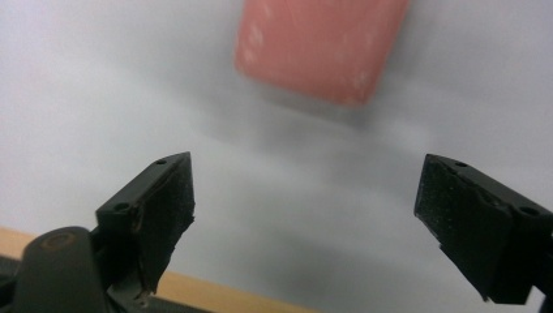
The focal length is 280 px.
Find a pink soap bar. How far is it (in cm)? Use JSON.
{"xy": [313, 44], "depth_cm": 9.3}
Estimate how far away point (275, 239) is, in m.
0.155
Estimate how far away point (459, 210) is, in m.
0.078
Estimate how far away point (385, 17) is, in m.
0.089
